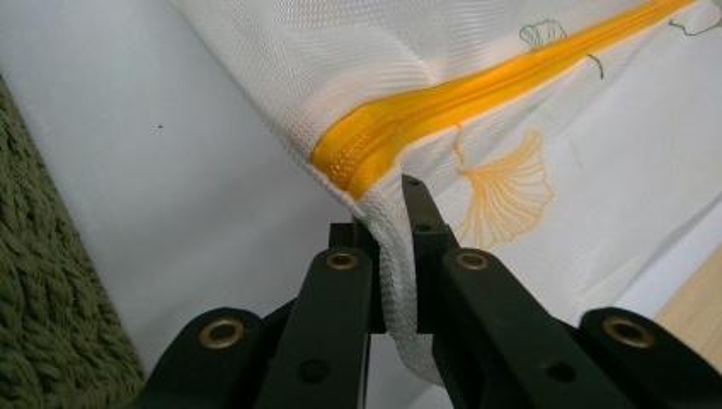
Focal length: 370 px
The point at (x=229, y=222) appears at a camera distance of 13.5 centimetres.
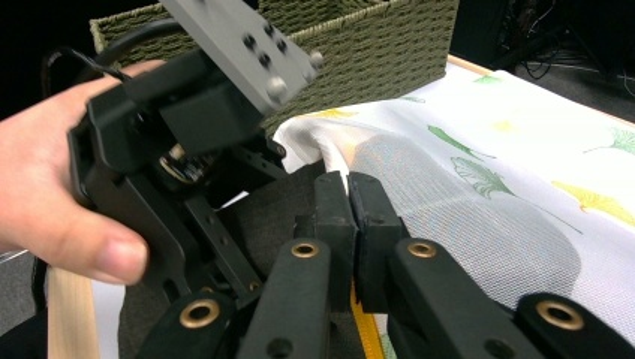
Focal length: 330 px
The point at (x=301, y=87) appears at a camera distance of 11.9 centimetres.
